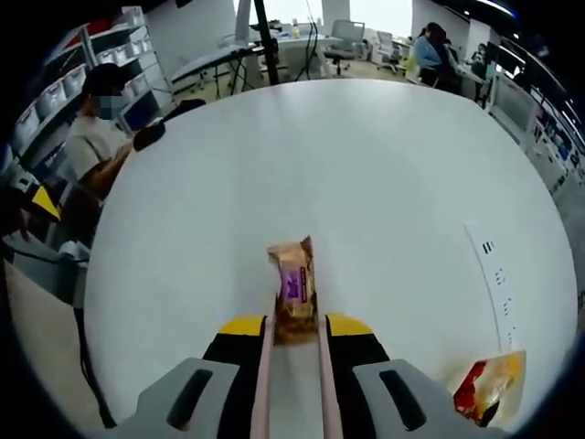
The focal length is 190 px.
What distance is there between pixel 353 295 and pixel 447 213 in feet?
0.497

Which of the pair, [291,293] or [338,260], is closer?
[291,293]

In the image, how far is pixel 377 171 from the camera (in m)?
0.212

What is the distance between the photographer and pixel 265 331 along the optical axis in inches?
3.21

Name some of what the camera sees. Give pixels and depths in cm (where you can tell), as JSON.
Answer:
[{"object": "container", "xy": [489, 384]}, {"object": "snack packet", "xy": [293, 288], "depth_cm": 14.2}]

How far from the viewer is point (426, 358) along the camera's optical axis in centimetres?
11.0

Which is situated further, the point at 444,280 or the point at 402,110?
the point at 402,110

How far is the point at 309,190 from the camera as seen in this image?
0.205m

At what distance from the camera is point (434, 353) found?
110 millimetres

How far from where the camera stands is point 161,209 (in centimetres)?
21.6

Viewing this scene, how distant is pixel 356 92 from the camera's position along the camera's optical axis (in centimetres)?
33.4

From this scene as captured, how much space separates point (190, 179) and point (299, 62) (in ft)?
7.713

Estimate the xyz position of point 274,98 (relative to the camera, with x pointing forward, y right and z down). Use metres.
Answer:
(0.338, -0.044, -0.267)

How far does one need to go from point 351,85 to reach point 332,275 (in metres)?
0.440

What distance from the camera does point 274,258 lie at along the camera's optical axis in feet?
0.529

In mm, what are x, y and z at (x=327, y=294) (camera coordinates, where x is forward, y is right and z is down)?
(151, 26, 56)

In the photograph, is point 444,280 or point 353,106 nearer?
point 444,280

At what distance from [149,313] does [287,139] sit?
282mm
